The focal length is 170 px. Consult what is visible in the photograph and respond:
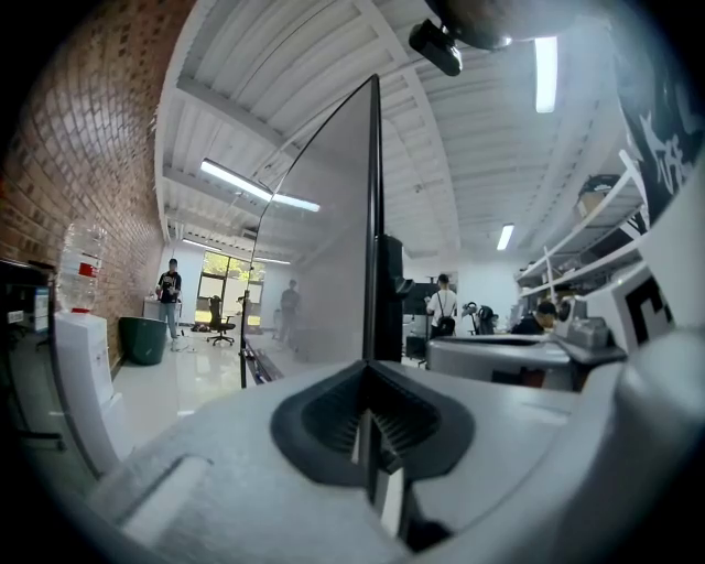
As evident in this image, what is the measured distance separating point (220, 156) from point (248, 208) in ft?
3.464

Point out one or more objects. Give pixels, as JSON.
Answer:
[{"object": "whiteboard", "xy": [331, 252]}]

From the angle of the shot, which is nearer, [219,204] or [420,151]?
[420,151]

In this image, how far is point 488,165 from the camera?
1.399 m

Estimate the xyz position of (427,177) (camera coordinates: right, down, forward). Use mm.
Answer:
(897, -1263, 1805)

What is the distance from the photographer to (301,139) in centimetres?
136.0

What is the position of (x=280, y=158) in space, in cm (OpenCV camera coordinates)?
(-88.6, -140.3, 158.5)

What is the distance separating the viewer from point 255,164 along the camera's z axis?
162.1 cm

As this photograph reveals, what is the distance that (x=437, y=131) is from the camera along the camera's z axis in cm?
112.0

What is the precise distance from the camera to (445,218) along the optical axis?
8.777 ft

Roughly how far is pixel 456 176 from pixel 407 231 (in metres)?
1.664

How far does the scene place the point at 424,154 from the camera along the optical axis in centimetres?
147.3

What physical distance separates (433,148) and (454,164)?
412 mm

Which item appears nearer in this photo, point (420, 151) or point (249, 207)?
point (420, 151)

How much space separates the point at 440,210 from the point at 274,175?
8.336ft

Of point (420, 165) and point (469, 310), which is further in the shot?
point (469, 310)

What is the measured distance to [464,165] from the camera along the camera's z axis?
4.943 ft

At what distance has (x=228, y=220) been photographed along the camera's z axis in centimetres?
287.9
